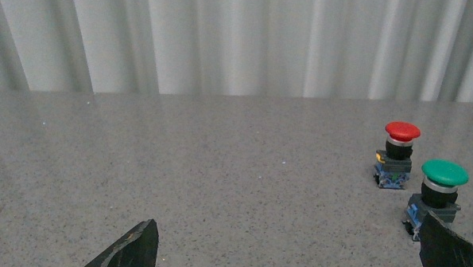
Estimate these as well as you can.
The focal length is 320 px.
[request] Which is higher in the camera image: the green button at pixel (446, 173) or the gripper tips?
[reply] the green button at pixel (446, 173)
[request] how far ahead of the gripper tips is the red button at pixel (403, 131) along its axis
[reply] approximately 24.0 centimeters
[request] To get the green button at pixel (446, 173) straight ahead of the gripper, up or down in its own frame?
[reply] down
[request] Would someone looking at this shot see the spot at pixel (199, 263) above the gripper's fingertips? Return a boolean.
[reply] false
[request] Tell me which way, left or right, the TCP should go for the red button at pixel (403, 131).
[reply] right
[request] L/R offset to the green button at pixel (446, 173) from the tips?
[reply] right: 15.9 centimeters
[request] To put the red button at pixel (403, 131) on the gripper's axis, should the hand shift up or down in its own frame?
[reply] down
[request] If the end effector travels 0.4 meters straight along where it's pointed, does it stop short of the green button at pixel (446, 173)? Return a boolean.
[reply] false
